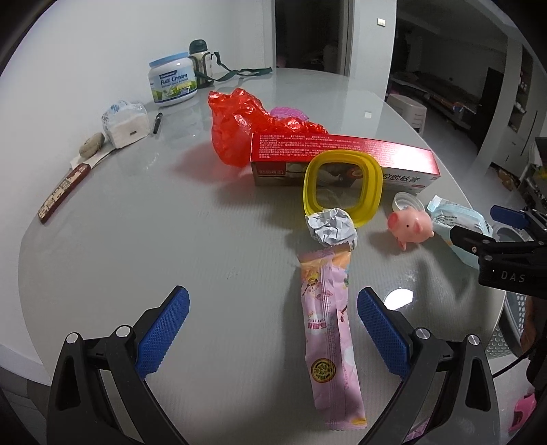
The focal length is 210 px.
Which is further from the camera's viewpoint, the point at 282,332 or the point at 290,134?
the point at 290,134

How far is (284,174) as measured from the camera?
200 millimetres

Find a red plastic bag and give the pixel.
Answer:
[239, 126]

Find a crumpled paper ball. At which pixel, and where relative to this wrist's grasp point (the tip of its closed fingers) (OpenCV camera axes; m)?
[330, 226], offset (0.047, -0.037, 0.038)

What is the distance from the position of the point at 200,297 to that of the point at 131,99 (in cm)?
77.5

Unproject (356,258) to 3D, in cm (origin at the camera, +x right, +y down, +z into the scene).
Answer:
(7.2, 2.5, 17.2)

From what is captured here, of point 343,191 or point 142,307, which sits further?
point 343,191

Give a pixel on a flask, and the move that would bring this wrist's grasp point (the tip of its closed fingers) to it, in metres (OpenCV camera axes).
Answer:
(200,58), offset (-0.254, -0.625, 0.380)

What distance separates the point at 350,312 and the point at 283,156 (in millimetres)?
142

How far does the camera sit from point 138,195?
23.1cm

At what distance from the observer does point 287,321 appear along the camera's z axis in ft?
0.462

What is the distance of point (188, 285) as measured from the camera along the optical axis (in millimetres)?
158

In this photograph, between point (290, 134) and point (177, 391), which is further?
point (290, 134)

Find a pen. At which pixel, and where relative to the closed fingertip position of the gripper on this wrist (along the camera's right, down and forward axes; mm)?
(157, 122), offset (-263, -277, 246)

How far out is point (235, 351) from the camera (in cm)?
12.7

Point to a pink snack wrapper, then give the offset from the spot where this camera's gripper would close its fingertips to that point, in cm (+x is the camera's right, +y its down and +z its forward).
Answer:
(330,338), offset (3.3, 3.0, -2.1)

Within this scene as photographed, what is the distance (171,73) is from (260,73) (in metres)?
0.424

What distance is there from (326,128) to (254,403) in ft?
1.267

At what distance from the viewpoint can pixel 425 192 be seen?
22.8cm

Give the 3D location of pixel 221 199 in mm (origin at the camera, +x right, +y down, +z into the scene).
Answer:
(-57, -32, 220)

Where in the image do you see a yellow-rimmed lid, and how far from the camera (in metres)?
(342, 188), 0.224 metres

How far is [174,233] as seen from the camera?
0.631 feet

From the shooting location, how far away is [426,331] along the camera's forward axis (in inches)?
2.48
